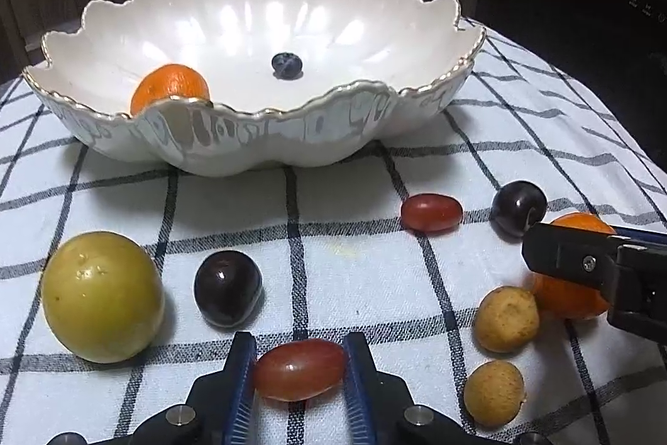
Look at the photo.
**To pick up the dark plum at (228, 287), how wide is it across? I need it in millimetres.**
27 mm.

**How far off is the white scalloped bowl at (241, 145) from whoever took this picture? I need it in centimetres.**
14.1 cm.

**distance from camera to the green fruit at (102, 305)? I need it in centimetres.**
11.2 cm.

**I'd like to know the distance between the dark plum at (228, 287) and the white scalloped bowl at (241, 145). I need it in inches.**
2.1 in.

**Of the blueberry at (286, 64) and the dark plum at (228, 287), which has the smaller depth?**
The dark plum.

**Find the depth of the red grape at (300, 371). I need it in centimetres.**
11.1 cm.

